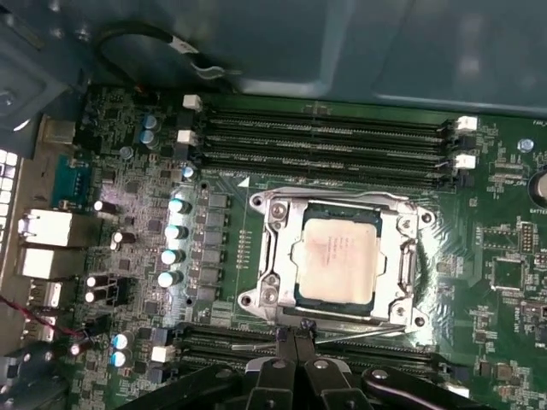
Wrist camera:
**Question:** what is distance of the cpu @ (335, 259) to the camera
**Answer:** About 181 millimetres from the camera.

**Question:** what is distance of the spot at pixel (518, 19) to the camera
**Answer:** About 121 millimetres from the camera.

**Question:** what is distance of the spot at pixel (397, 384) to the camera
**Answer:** About 99 millimetres from the camera.

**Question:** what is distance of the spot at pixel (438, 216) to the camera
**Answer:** About 189 millimetres from the camera.

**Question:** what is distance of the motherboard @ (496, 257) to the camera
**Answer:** About 184 millimetres from the camera.

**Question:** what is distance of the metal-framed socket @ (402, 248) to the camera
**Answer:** About 183 millimetres from the camera.

